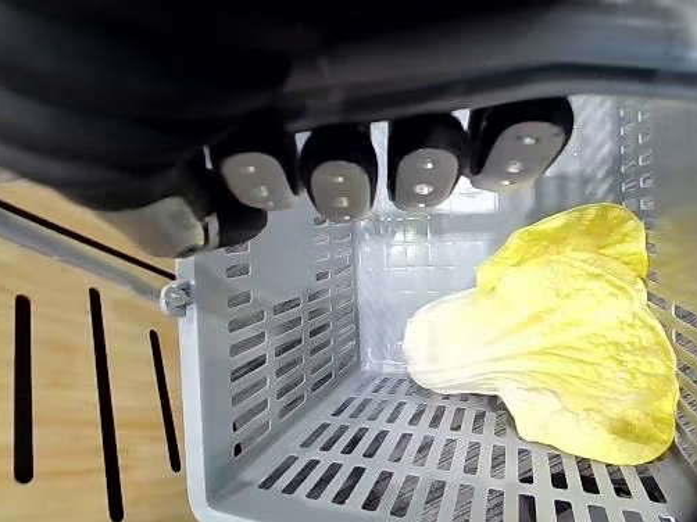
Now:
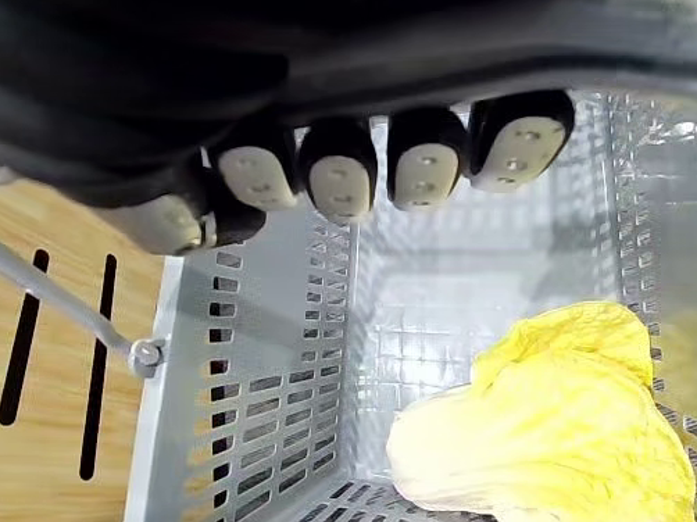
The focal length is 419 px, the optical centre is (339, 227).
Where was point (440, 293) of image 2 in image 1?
[458, 248]
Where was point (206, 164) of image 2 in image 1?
on the gripper
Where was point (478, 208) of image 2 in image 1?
hidden
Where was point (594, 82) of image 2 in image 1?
on the gripper
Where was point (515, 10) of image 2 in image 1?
on the gripper
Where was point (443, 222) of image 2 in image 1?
hidden
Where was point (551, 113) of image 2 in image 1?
on the gripper
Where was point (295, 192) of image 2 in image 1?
on the gripper
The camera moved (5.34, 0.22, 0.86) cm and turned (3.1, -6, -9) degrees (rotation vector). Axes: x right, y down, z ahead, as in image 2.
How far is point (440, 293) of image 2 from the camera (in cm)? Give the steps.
Same point in image 1: (458, 248)
Lens distortion: small
With the camera's turn undone = (458, 248) rotated by (-3.1, 6, 9) degrees = (501, 295)
Parallax in x = 501 - 440 = 61 px
Pixels from centre = 501 - 339 = 162 px
Depth = (focal length × move right - pixels from centre × move ahead) / parallax = (419 × 5.34 - 162 × 0.86) / 61 = (2237.46 - 139.32) / 61 = 2098.14 / 61 = 34.4 cm
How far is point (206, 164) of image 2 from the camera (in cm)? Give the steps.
Same point in image 1: it moves with the camera, so can't triangulate
Depth ≈ 8.5 cm
